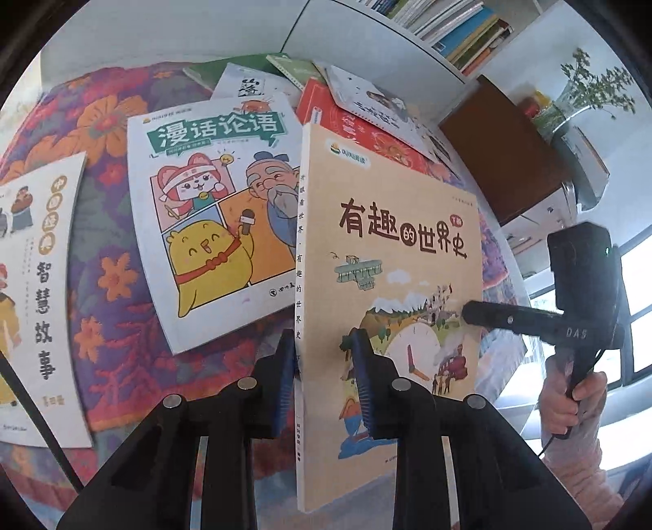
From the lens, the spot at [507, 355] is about 30.0 centimetres away.
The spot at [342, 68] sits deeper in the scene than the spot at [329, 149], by 26.4 centimetres.
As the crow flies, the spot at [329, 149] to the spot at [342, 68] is 44.6 centimetres.
